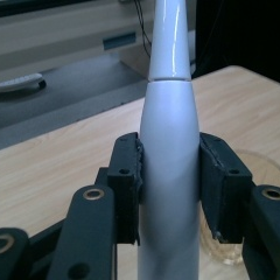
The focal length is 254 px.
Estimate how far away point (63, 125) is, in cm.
142.0
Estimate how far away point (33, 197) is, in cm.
34.8
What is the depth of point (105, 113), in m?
0.497
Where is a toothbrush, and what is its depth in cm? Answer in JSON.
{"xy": [168, 117], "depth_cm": 9.2}
